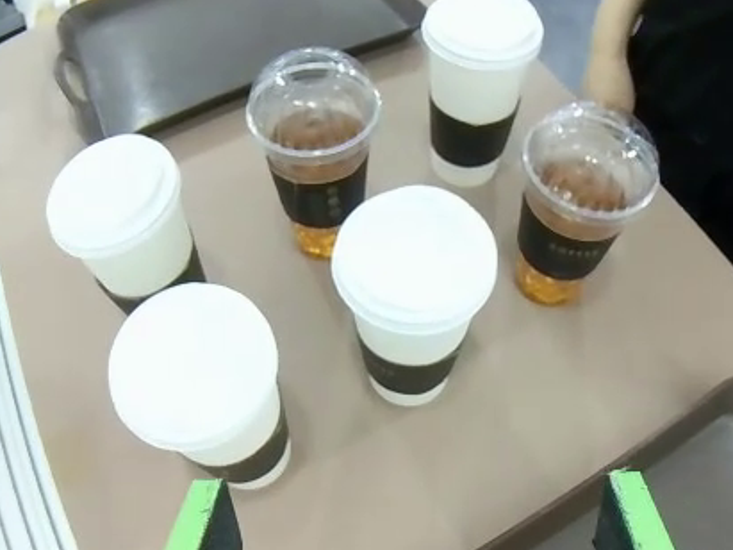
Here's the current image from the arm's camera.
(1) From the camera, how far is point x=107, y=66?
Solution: around 683 millimeters
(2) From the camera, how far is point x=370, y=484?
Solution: around 440 millimeters
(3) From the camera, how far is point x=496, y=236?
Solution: around 549 millimeters
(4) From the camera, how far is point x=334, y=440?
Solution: around 459 millimeters
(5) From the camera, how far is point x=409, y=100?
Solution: around 637 millimeters
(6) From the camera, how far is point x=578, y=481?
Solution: around 434 millimeters
